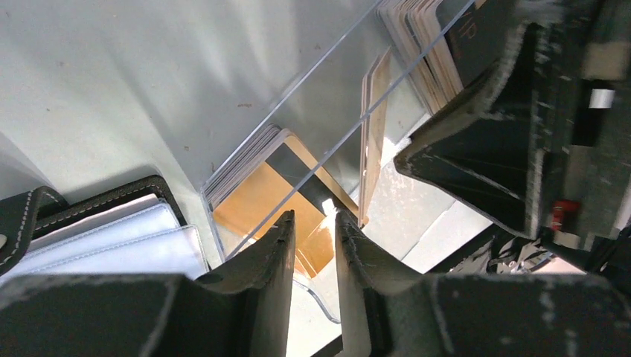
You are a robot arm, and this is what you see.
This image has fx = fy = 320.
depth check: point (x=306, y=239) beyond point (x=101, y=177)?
Yep.
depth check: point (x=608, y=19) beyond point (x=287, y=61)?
Nope.
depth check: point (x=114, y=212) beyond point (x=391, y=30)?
Nope.
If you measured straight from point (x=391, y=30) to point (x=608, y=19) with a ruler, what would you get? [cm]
Straight line: 11.4 centimeters.
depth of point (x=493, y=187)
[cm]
About 14.8 centimeters from the camera.
